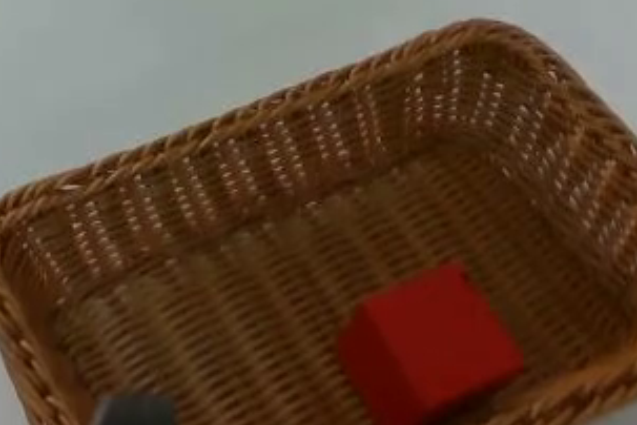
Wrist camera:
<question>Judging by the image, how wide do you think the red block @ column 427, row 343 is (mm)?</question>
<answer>65</answer>
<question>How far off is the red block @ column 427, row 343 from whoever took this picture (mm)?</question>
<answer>509</answer>
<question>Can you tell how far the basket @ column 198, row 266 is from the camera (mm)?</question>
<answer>589</answer>
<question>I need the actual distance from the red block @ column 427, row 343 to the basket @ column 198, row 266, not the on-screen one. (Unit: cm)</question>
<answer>12.1</answer>
